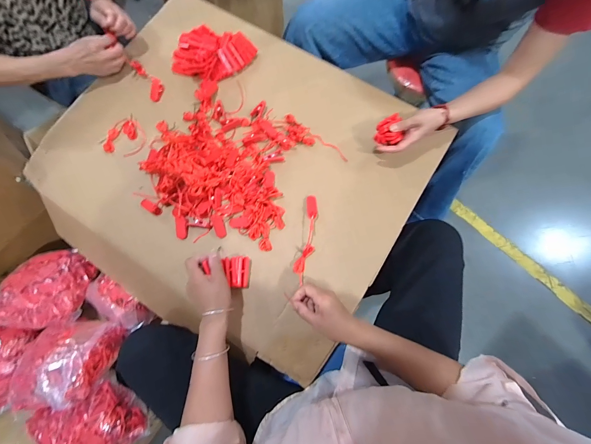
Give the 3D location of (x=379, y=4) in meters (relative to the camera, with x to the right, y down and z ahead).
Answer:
(0.217, -0.563, 0.710)

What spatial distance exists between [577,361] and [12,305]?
63.09 inches

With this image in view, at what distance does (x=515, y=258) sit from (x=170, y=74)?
1.244 metres

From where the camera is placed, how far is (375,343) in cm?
44.7

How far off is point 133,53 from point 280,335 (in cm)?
78.3

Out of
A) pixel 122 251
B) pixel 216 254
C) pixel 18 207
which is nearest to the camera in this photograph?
pixel 216 254

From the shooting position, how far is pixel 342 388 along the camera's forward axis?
1.479 ft

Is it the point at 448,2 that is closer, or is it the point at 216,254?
the point at 216,254

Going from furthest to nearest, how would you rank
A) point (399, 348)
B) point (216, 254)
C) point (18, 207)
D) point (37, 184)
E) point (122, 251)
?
point (18, 207)
point (37, 184)
point (122, 251)
point (216, 254)
point (399, 348)

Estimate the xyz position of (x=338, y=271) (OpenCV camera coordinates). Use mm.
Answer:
(91, 105, 583)

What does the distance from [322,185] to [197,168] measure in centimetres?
27.2

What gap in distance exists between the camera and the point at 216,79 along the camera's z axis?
25.95 inches

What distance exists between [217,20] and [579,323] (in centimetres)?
149.9

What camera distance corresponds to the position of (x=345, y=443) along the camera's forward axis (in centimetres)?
28.0

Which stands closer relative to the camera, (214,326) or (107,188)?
(214,326)

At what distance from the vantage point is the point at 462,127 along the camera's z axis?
0.629 meters

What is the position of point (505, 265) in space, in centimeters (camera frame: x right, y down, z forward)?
(73.4, 15.3, 95.7)

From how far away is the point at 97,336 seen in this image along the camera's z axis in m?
0.606

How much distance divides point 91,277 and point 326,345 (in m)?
0.623

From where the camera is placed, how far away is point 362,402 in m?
0.344

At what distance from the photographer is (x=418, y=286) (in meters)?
0.573

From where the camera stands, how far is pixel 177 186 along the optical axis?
57.2 cm

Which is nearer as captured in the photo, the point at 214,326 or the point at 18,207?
the point at 214,326
